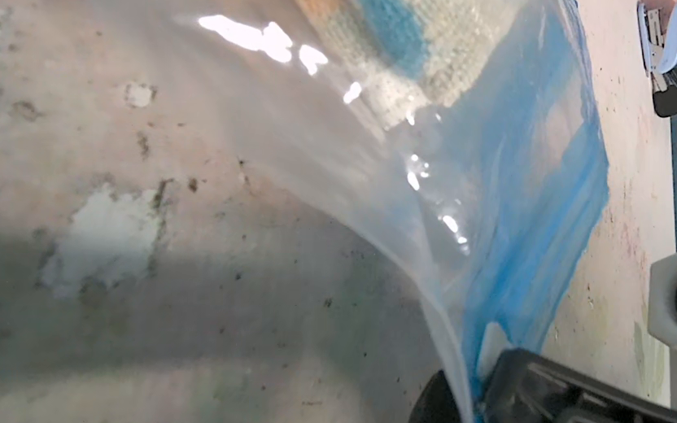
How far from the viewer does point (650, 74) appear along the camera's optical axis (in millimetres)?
461

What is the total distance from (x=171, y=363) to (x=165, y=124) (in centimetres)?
3.9

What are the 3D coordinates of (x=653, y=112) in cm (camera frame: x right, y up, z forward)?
(30.7, 8.9, 47.3)

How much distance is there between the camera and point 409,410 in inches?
6.23

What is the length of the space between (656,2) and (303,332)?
0.471 m

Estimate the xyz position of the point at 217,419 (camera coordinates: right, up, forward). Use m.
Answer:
(-0.020, -0.036, 0.116)

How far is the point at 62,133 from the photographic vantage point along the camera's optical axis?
9.8 centimetres

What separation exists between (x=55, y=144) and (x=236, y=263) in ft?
0.120

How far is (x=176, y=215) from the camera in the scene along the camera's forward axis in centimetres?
11.1

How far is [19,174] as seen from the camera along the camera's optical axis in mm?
94

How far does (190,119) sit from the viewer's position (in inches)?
4.43

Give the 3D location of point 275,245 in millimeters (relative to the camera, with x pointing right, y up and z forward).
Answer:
(-11, -7, 125)

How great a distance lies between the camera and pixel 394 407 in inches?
6.03

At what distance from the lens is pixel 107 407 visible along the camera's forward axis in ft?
0.334

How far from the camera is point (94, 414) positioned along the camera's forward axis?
0.331 feet

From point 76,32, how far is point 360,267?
0.076m

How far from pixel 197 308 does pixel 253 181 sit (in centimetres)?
2.5
